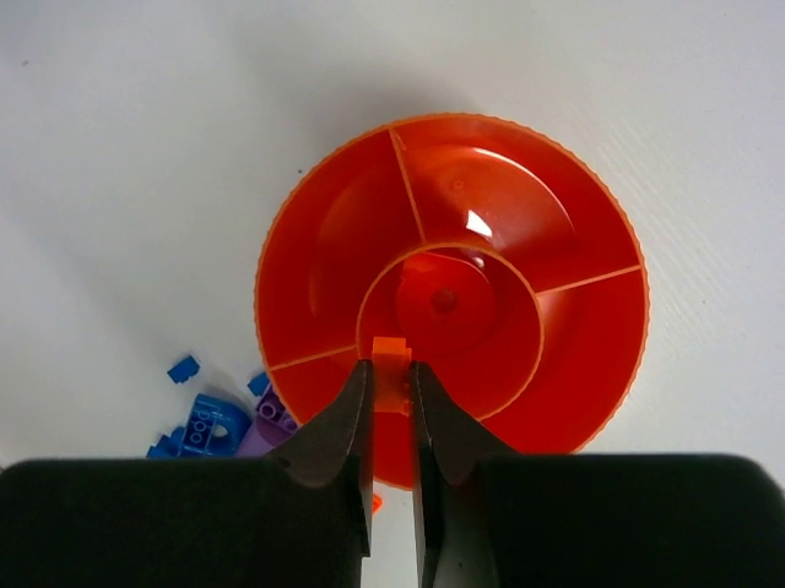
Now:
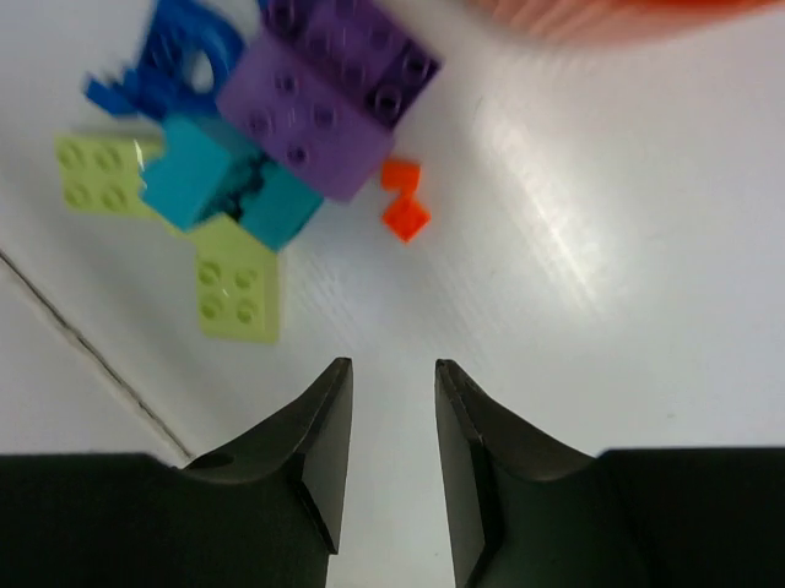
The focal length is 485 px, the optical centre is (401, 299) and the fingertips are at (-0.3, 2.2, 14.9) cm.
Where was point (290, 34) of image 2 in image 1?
[272, 419]
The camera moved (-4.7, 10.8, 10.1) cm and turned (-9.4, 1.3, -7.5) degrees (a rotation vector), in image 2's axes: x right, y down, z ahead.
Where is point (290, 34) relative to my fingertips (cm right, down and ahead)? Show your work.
Same point in image 1: (272, 419)
Lens distortion: small
Corrected for the turn = (272, 419) rotated by (9.4, -1.3, 7.5) degrees = (254, 320)
Parallax in y = 320 - 34 = 286 px
Pixels from centre = 320 - 299 = 21 px
Depth = (focal length × move down - pixels from centre × move ahead) / parallax = (485 × 10.8 - 21 × 10.1) / 286 = (5238 - 212.1) / 286 = 5025.9 / 286 = 17.6 cm
Right of the camera ≈ -4.1 cm
Down from the camera ≈ -9.8 cm
From the fingertips = (right, down, depth) - fingertips = (-4.1, -9.8, 17.6) - (-0.3, 2.2, 14.9) = (-3.8, -12.0, 2.7) cm
Between the fingers? no
